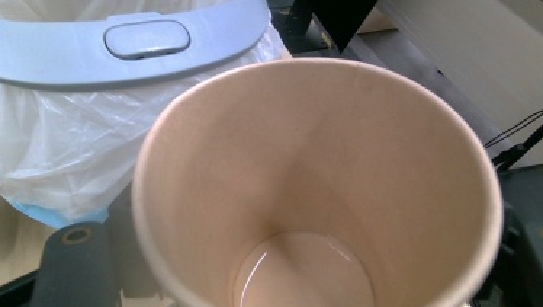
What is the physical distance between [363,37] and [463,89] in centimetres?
69.0

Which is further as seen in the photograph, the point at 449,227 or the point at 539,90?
the point at 539,90

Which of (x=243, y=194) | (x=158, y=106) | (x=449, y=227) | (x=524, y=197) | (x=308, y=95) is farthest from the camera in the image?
(x=524, y=197)

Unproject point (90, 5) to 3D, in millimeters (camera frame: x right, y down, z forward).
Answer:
(-168, -138, 285)

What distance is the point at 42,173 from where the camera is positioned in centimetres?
15.6

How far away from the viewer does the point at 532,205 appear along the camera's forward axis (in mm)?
846

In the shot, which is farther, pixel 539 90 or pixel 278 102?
pixel 539 90

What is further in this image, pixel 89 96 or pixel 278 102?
pixel 89 96

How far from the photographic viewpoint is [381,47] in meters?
1.86

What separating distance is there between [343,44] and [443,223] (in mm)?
1502

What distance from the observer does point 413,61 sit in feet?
6.10

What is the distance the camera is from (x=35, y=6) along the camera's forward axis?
0.841 feet

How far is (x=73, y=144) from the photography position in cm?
15.1

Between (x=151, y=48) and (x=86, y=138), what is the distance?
5.5cm

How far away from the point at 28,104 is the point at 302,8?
165.9 cm

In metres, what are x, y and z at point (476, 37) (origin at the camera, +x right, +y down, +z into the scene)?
(0.844, -0.478, 1.300)

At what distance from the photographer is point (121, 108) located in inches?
6.03

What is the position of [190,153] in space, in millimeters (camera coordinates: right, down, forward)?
(-23, 0, 90)

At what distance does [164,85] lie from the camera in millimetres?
159

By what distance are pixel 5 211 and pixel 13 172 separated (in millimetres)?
224

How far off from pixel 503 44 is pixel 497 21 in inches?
3.62

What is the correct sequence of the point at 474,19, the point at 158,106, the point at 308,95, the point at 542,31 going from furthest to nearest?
the point at 474,19 > the point at 542,31 > the point at 158,106 > the point at 308,95

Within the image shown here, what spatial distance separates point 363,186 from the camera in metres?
0.12
